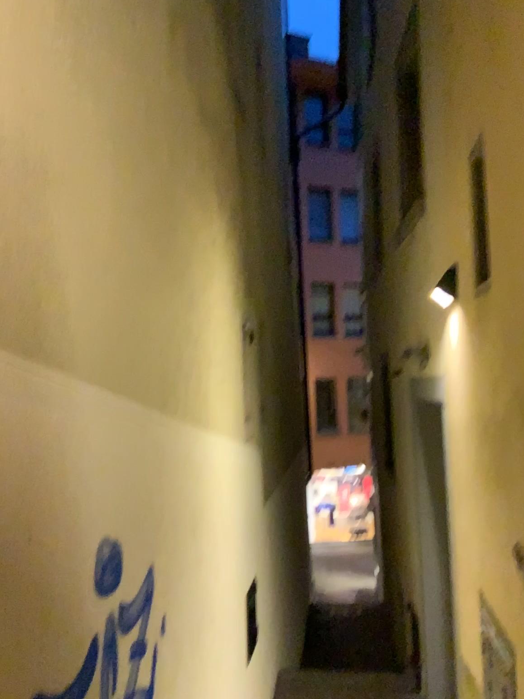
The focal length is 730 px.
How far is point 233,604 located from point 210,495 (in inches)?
39.3

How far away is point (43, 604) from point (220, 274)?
2671mm

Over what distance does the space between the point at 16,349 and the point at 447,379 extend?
3183mm

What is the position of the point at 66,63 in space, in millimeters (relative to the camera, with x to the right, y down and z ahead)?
(-513, -752, 1925)

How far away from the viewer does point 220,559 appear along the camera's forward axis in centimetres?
400

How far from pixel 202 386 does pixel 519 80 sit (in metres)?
1.95

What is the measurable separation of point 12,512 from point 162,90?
2.07 meters

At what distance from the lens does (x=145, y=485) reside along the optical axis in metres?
2.56

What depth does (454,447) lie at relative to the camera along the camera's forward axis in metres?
3.65

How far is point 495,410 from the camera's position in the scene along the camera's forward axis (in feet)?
10.5

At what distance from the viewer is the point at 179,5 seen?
3.40 meters

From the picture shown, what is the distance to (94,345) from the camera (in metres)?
2.05

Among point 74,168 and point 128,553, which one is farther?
point 128,553

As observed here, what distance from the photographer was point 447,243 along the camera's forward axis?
4.43 meters

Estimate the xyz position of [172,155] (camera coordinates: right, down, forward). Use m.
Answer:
(-0.38, -0.83, 3.13)

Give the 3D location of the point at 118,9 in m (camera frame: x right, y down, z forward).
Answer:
(-0.48, -1.14, 2.45)

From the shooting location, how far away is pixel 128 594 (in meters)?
2.25

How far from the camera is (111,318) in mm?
2208

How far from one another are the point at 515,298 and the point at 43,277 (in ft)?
5.61
